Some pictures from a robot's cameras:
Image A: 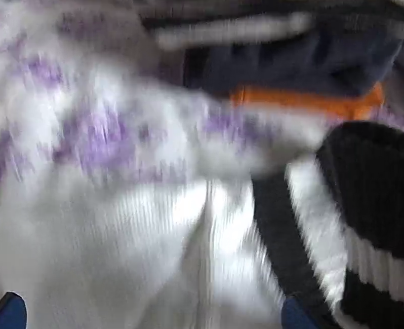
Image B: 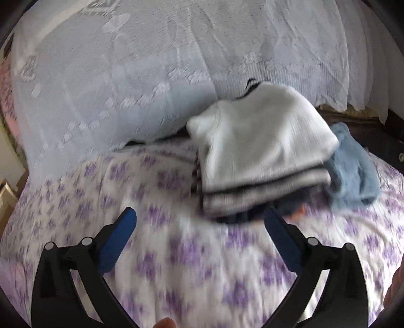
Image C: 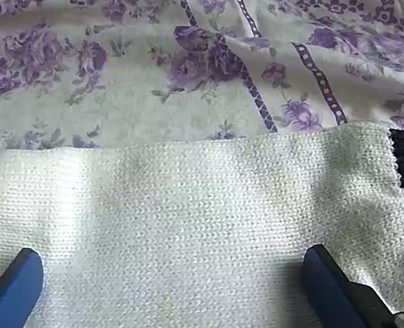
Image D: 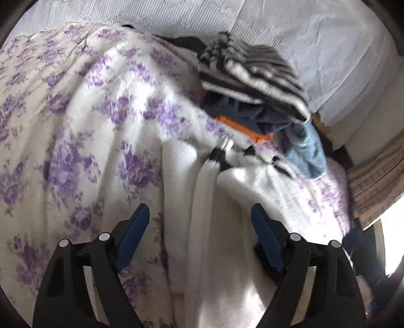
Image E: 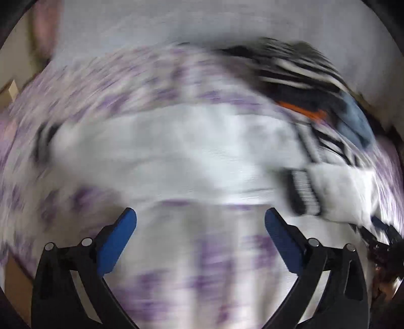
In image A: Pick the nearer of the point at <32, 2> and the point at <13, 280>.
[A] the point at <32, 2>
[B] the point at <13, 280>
B

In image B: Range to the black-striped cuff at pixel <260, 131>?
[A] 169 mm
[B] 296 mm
A

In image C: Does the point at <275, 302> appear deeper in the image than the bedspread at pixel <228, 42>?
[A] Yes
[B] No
B

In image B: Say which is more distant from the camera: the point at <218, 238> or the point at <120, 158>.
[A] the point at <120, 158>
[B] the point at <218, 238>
A

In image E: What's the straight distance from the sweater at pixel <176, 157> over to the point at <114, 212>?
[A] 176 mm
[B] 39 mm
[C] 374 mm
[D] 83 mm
D

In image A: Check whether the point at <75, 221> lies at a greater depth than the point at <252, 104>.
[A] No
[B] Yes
A

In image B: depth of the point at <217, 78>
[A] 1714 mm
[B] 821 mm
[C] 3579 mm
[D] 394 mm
D

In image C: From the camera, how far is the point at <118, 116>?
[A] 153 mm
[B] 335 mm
A

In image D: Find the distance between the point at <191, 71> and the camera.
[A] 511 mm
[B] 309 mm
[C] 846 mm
B

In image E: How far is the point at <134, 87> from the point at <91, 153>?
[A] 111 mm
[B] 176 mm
B

